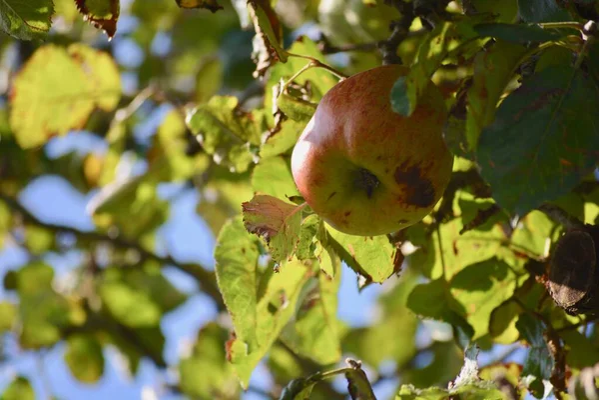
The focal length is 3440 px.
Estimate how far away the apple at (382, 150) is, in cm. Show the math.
Edges: (371, 69), (371, 236)
Real span ≈ 7.2 cm
Apparent span = 236 - 69 = 167 px
Depth = focal length * real span / apparent span = 3440 * 7.2 / 167 = 148.3 cm
